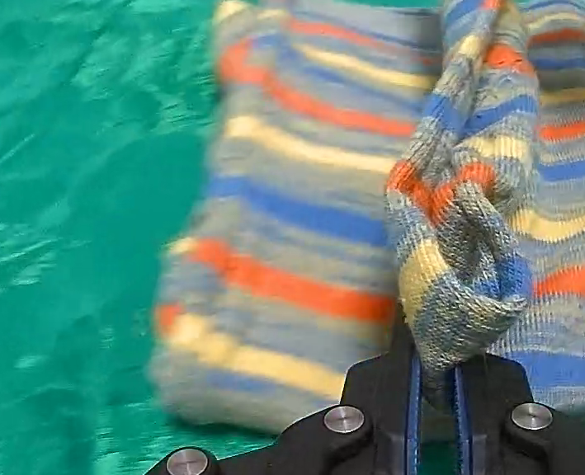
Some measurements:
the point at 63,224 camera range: 0.169 m.
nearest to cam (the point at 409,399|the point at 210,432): The point at 409,399.
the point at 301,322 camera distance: 0.137 m.
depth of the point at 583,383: 0.124 m.
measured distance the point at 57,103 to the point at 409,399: 0.195 m.
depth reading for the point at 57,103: 0.207 m.
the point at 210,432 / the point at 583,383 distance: 0.105 m.
